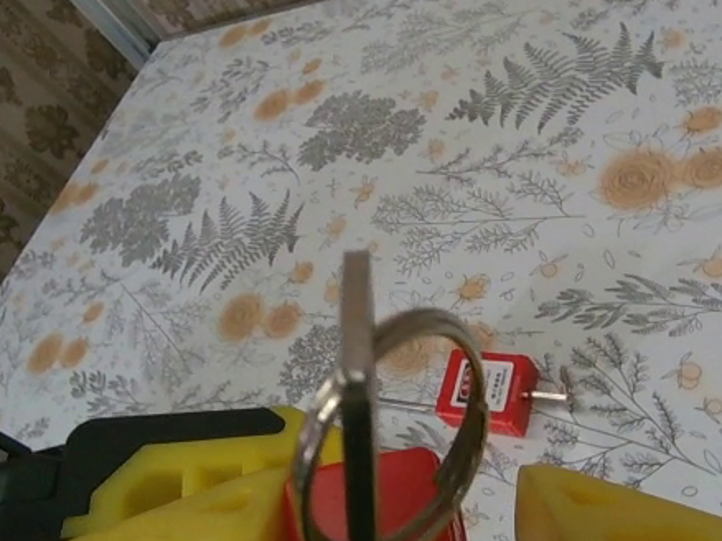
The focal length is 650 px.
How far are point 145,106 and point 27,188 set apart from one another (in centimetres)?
18.2

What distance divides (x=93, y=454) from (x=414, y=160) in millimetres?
394

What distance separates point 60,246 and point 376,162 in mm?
369

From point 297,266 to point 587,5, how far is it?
0.302 metres

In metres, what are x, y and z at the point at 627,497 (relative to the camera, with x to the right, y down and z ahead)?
(0.033, 0.028, 0.077)

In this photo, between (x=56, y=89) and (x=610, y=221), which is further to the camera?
(x=56, y=89)

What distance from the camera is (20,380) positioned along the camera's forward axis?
58.1 cm

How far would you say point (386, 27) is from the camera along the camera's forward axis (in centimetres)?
60.4

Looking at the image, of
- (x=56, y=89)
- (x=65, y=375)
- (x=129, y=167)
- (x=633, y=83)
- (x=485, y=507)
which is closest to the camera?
(x=485, y=507)

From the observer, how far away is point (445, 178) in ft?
1.504

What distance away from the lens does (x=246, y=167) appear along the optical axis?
0.590 metres

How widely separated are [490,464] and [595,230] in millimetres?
150

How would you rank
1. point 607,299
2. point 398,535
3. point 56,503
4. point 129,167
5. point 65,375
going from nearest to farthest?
point 398,535, point 56,503, point 607,299, point 65,375, point 129,167

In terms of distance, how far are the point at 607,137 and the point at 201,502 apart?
39.0cm

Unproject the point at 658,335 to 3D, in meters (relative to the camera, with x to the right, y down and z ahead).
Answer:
(0.154, 0.034, 0.324)

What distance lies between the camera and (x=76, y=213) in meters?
0.700

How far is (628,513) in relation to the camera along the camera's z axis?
73 mm

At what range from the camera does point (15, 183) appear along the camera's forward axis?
30.93 inches

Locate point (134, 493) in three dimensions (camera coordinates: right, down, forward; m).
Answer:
(-0.039, 0.039, 0.115)

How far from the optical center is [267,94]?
642 mm

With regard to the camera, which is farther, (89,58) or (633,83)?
(89,58)

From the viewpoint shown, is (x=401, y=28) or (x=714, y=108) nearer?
(x=714, y=108)

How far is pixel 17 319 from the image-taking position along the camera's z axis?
2.102ft
